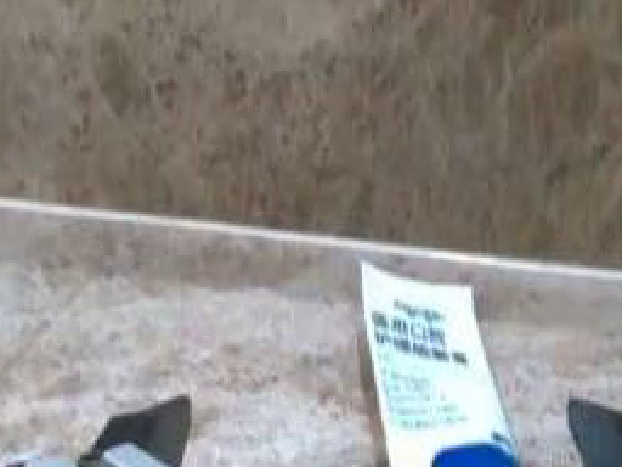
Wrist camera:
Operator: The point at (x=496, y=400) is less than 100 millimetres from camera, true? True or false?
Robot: false
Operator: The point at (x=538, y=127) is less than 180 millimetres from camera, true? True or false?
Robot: false
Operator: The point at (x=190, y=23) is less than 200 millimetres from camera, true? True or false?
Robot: false
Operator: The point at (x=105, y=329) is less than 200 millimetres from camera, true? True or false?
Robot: false
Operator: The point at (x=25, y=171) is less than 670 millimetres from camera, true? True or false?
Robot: true
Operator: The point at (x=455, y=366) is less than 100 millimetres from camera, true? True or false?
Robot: false
